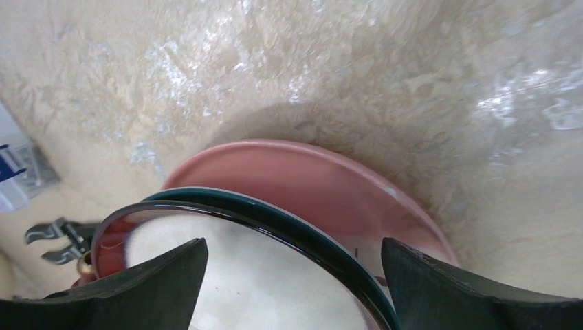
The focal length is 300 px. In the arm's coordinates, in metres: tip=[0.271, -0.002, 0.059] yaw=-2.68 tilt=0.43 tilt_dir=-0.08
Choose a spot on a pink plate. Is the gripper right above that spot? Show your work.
Pink plate: pixel (296, 175)
Where the gripper would land: (305, 218)
Offset right in the image ≈ -0.007 m
Offset up in the image ≈ 0.022 m
Image right, in the arm's axes = (cos(yaw), sin(yaw)) = (cos(-2.68), sin(-2.68)) = (-0.895, -0.445)
Image up, in the arm's axes = (-sin(yaw), cos(yaw)) = (0.445, -0.895)
Move = offset right · image right + offset up · image up = -0.007 · (-0.895, -0.445) + 0.022 · (0.445, -0.895) = (0.016, -0.017) m
Target = tip + move = (0.271, -0.002) + (0.016, -0.017) = (0.287, -0.019) m
Length of the move = √(0.016² + (-0.017)²) = 0.023 m
Lined up (within 0.02 m)? 0.023 ≥ 0.02, so no
